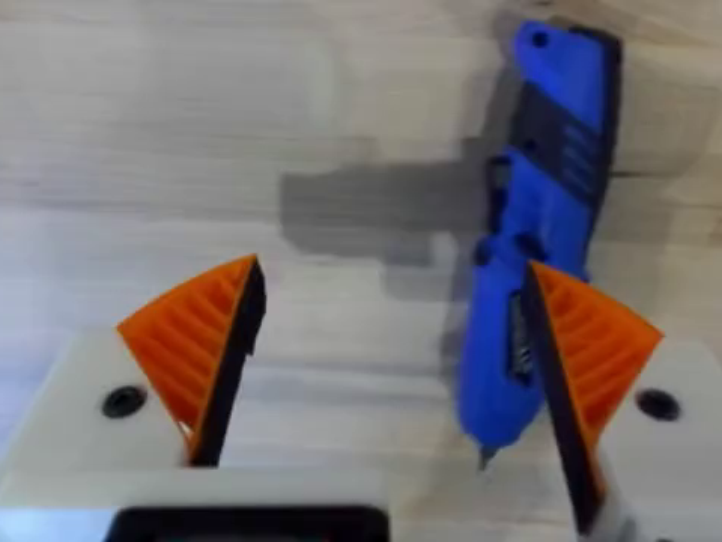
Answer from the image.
In this picture, how far from the camera is pixel 680,91?
Options: 24.5 centimeters | 49.6 centimeters
24.5 centimeters
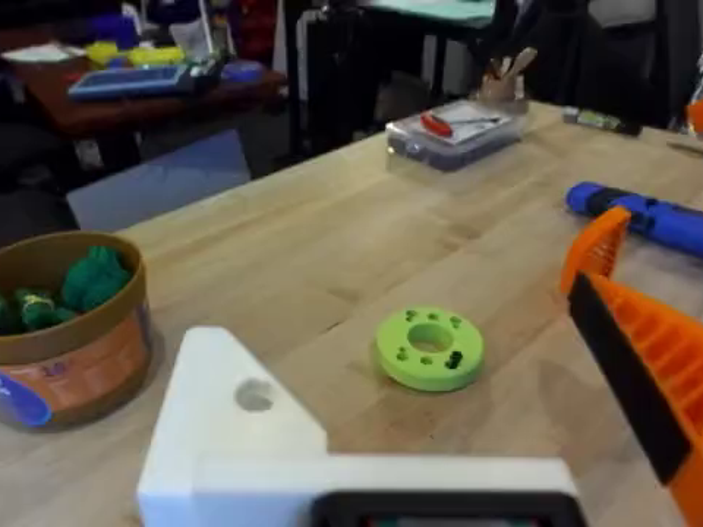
In this picture, how far from the camera is pixel 485,117?
Options: 145.7 centimeters | 85.9 centimeters
85.9 centimeters
